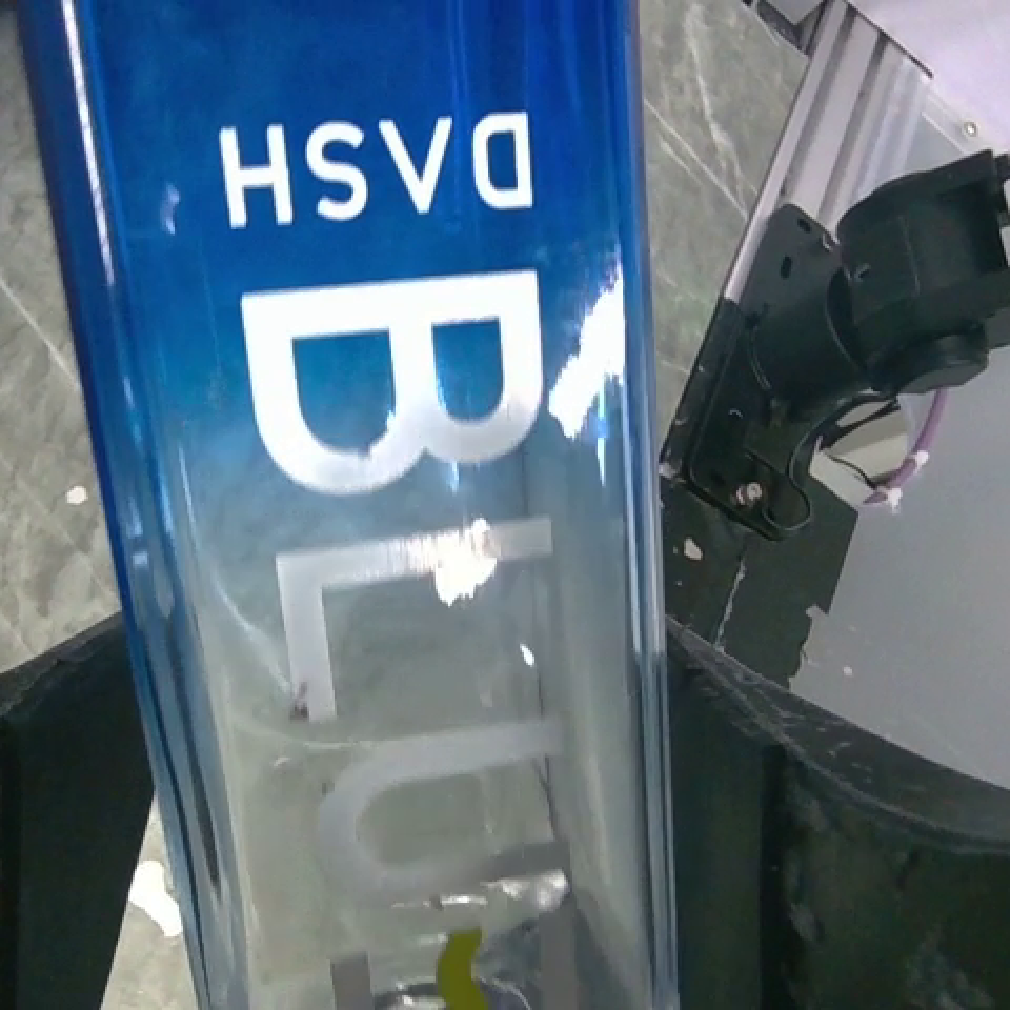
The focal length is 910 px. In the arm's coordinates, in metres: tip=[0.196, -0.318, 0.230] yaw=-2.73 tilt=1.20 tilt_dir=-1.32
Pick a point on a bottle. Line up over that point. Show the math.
Bottle: at (388, 421)
Going straight down, the gripper lands at: (398, 617)
Error right in the image ~ -0.023 m
Error up in the image ~ 0.010 m
Image right, in the arm's axes = (cos(yaw), sin(yaw)) = (cos(-2.73), sin(-2.73)) = (-0.916, -0.400)
Image up, in the arm's axes = (-sin(yaw), cos(yaw)) = (0.400, -0.916)
Move = error right * image right + error up * image up = -0.023 * (-0.916, -0.400) + 0.010 * (0.400, -0.916) = (0.025, 0.000) m
Goal = tip + move = (0.196, -0.318) + (0.025, 0.000) = (0.221, -0.318) m
Length of the move = sqrt(0.025**2 + 0.000**2) = 0.025 m
Lined up before the move (within 0.02 m)? 0.025 >= 0.02, so no
